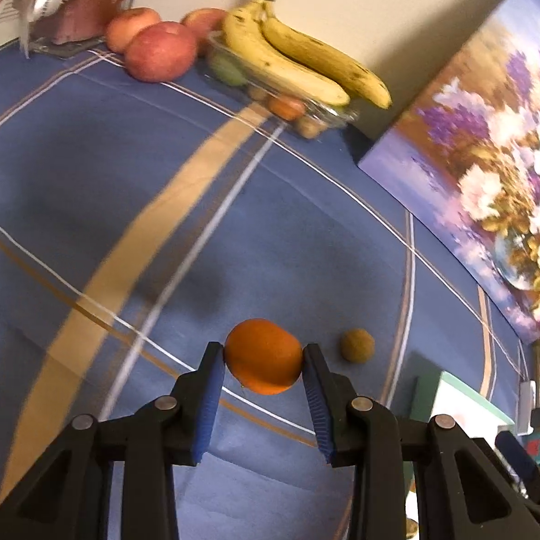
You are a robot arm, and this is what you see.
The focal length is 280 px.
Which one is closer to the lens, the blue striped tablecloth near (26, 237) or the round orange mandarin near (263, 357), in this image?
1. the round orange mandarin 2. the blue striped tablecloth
1

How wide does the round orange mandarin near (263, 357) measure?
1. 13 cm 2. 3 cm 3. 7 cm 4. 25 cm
2

